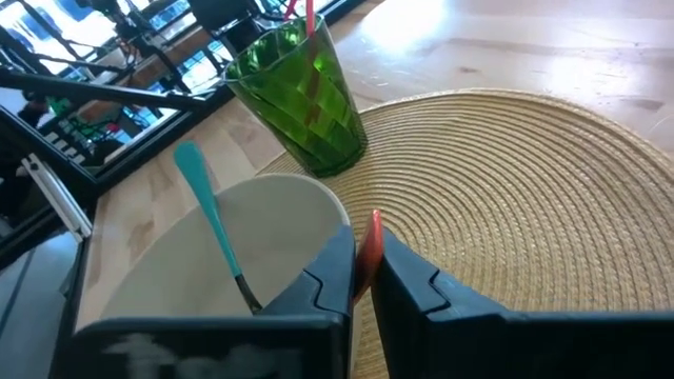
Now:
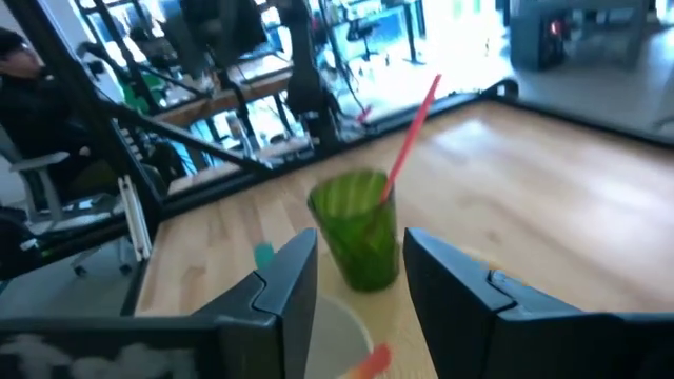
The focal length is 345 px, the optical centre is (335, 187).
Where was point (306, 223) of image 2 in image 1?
[254, 138]
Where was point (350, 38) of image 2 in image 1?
out of view
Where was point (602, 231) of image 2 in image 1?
[593, 14]
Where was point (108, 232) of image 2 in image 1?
[42, 227]
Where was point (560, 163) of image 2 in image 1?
out of view
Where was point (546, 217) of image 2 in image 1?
[521, 28]
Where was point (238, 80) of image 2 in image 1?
[159, 44]
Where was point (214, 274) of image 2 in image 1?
[162, 224]
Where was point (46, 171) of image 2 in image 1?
out of view
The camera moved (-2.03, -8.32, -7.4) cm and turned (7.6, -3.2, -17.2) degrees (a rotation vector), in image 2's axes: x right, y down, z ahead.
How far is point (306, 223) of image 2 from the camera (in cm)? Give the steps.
Same point in image 1: (254, 138)
Lens distortion: small
Corrected for the turn = (254, 138) rotated by (-7.6, 3.2, 17.2) degrees = (286, 165)
Parallax in y = 165 − 223 = -58 px
Pixels from centre = 165 − 187 = -22 px
Depth = (focal length × move down − pixels from centre × move ahead) / parallax = (345 × (-8.32) − (-22) × (-7.4)) / (-58) = (-2870.4 − 162.8) / (-58) = -3033.2 / (-58) = 52.3 cm
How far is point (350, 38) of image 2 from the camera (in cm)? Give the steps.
Same point in image 1: out of view, so can't triangulate
Depth by eye ≈ 420.3 cm
